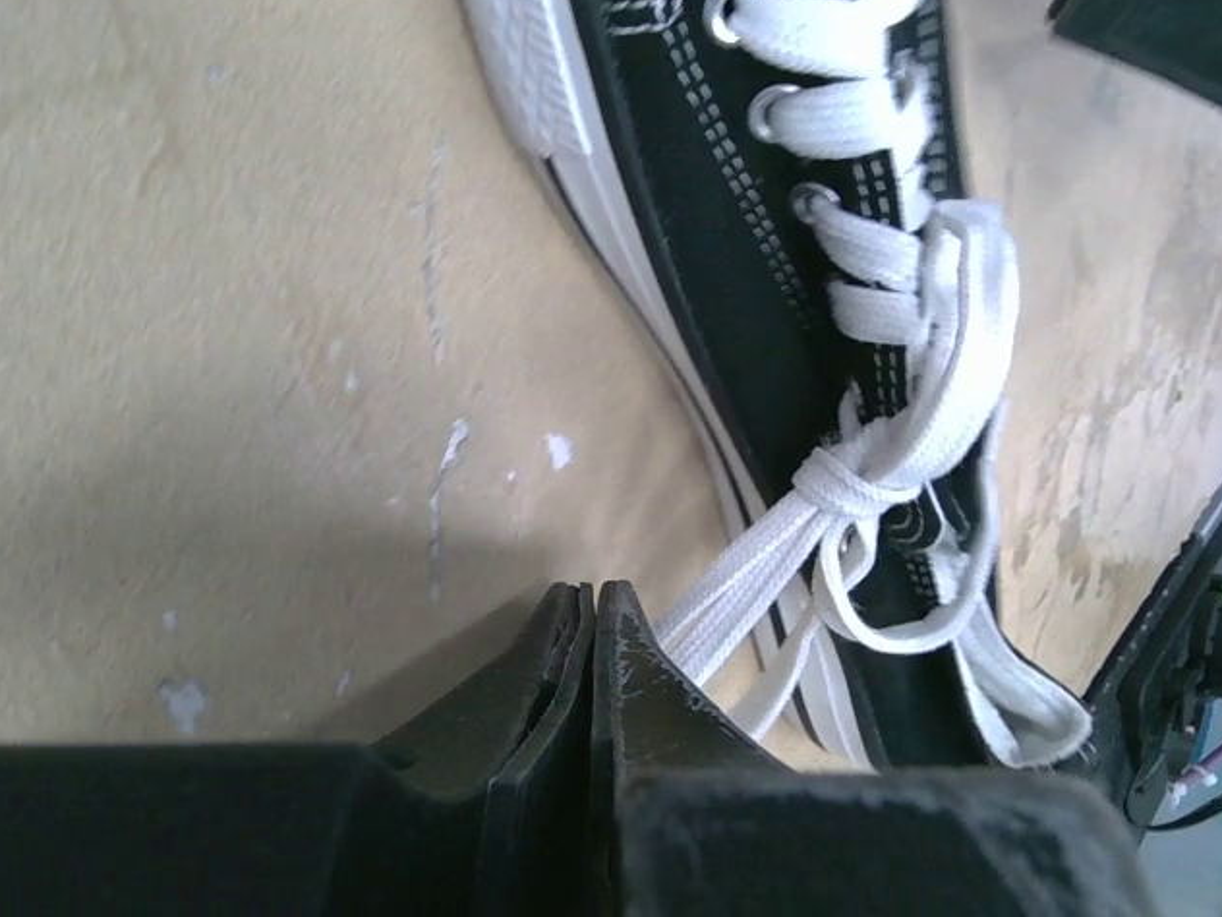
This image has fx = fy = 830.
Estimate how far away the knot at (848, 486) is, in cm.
14.0
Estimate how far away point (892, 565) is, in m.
0.165
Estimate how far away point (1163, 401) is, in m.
0.393
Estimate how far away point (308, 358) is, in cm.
12.0
